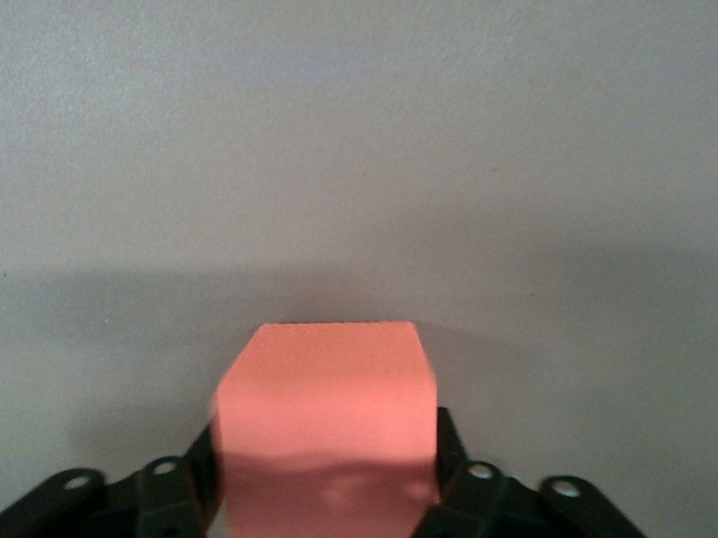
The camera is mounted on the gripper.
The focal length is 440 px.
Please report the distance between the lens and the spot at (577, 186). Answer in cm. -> I'd estimate 16.2cm.
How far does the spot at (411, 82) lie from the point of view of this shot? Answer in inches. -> It's roughly 6.1in from the lens.
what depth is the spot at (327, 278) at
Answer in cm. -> 17.1cm.
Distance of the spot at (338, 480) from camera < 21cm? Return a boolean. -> True
